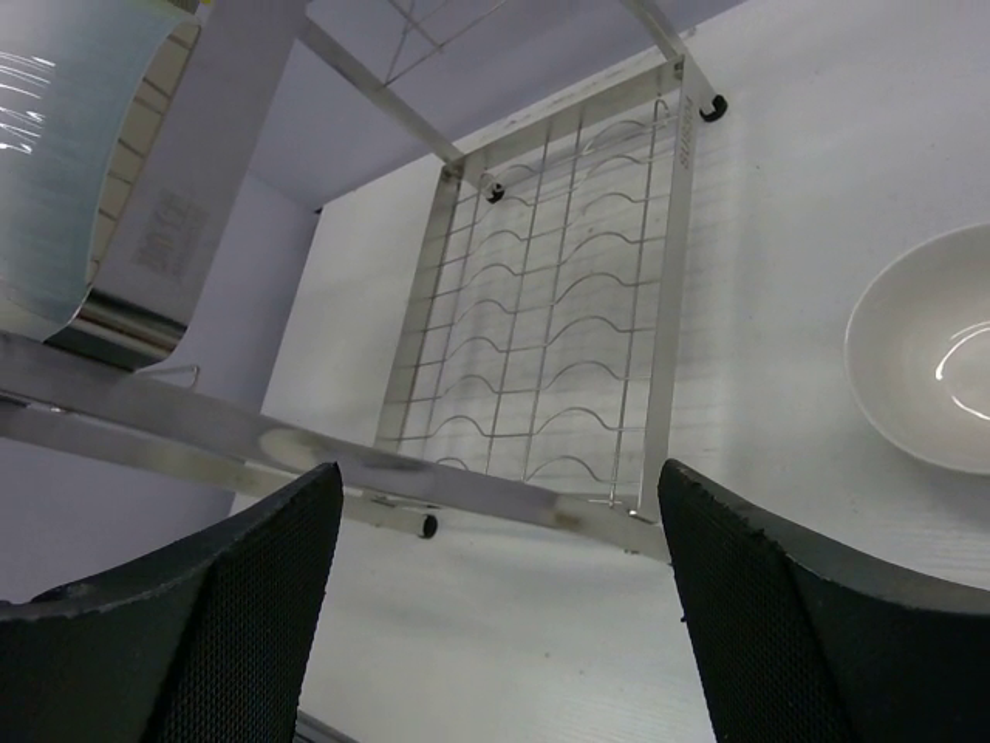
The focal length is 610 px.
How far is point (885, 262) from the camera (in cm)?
39.2
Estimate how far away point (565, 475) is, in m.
0.443
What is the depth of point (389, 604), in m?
0.583
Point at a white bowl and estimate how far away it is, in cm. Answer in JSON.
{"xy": [919, 324], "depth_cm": 31.2}
